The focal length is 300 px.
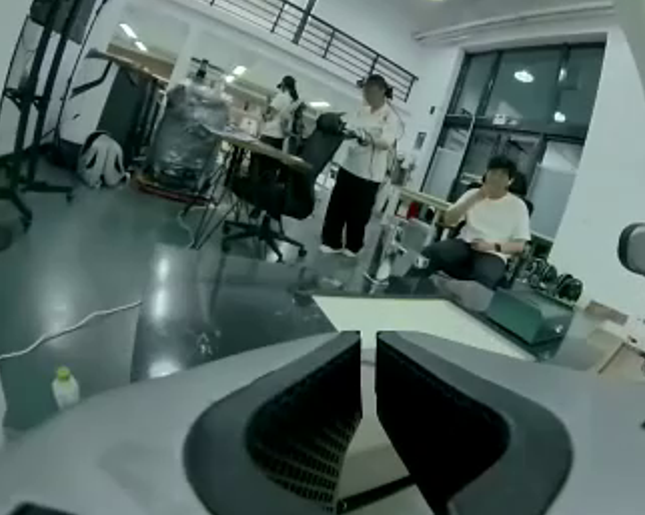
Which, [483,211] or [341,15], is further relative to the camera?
[341,15]

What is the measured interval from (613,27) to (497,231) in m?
5.17

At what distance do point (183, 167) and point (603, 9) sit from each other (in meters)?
6.75

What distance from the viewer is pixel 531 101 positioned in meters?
4.45

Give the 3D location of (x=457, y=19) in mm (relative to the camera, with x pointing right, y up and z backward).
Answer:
(3049, 5417, -5085)

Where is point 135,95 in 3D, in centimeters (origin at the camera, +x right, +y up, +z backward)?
(-176.4, 136.9, -231.2)

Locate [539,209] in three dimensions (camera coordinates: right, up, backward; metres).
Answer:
(3.691, 0.675, -4.333)

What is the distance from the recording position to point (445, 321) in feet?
2.23

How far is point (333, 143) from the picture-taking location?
2079 mm

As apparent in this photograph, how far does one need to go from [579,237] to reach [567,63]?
349.5 centimetres

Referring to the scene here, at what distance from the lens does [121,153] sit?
2.29m

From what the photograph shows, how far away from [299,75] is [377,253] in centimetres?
624.7

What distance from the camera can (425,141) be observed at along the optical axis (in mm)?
6238

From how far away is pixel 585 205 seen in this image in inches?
133.94

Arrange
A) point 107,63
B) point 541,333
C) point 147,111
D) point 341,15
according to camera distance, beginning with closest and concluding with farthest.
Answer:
point 541,333, point 107,63, point 147,111, point 341,15

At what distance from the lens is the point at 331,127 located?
2087 millimetres

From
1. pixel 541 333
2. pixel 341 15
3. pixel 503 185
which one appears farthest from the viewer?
pixel 341 15

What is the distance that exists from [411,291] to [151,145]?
2705 mm

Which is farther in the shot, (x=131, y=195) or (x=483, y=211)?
(x=131, y=195)

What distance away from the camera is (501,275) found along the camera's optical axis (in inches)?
62.45

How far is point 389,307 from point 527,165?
553.7 cm

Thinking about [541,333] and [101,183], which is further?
[101,183]

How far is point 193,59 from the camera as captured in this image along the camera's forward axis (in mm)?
4886
